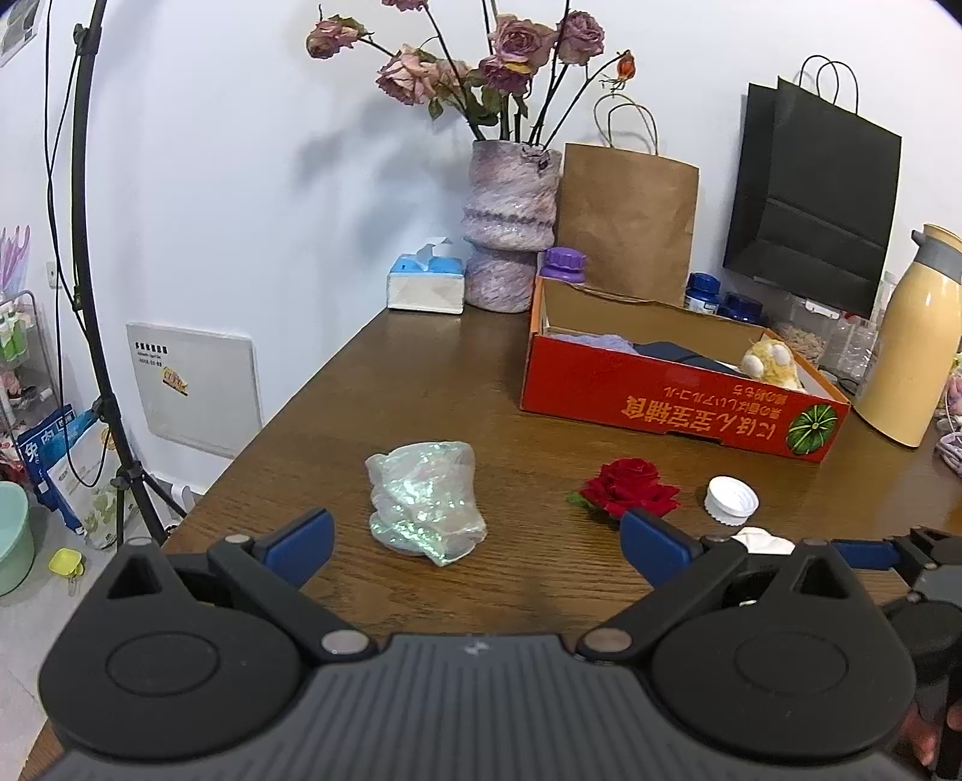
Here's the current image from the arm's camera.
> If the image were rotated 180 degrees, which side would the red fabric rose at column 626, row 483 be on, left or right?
left
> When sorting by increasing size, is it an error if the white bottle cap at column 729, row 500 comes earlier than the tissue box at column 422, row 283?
no
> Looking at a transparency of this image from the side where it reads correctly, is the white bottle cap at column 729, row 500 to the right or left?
right
